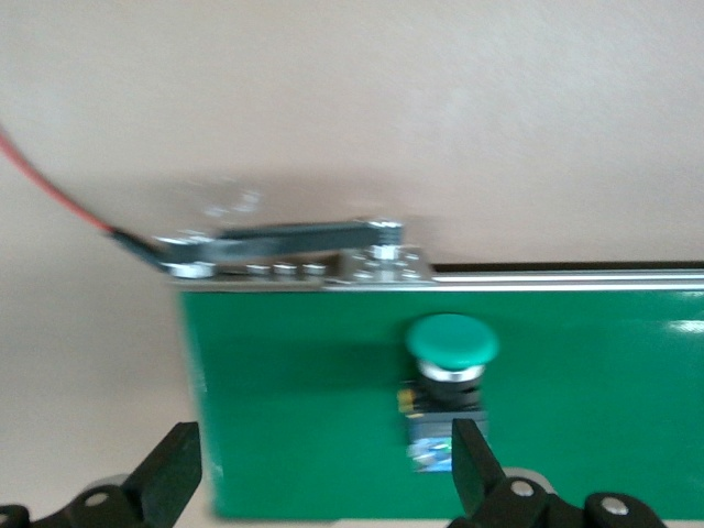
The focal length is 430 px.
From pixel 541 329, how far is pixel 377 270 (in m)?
0.090

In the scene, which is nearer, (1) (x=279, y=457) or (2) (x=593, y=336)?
(2) (x=593, y=336)

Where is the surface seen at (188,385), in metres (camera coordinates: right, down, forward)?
(-0.123, 0.086, 0.312)

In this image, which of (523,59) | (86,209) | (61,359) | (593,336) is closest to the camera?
(593,336)

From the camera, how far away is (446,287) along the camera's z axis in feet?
0.696

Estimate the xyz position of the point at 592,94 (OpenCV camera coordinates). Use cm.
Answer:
(13.8, -10.2, 24.7)

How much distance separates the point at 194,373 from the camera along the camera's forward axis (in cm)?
23.2

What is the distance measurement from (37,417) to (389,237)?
1.001 feet

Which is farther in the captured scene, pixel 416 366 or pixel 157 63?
pixel 157 63

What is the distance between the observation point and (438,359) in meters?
0.206

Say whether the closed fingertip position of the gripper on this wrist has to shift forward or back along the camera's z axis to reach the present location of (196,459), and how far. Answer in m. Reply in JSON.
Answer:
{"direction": "back", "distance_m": 0.018}

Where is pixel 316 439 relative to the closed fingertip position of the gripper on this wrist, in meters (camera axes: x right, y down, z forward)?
(-0.012, 0.034, 0.076)

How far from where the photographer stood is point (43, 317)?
0.296m

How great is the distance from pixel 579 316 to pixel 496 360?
46 millimetres

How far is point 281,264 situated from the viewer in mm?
223

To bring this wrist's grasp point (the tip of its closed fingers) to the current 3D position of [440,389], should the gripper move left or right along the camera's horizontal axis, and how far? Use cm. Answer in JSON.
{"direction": "right", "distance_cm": 5.3}

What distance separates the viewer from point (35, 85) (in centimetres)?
24.9

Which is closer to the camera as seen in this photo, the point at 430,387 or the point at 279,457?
the point at 430,387

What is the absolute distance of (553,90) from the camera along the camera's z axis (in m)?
0.246

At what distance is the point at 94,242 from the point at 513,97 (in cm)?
27.9

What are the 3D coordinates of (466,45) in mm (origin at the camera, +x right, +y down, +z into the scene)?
(63, -126, 240)

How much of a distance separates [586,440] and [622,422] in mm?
21

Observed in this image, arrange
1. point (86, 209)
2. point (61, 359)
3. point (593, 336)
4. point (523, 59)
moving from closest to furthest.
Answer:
point (593, 336) < point (523, 59) < point (86, 209) < point (61, 359)

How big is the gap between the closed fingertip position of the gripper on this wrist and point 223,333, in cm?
8.7

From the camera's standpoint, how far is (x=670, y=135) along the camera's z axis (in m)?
0.253

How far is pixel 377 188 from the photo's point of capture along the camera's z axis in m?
0.265

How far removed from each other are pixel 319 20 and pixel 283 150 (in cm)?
7.4
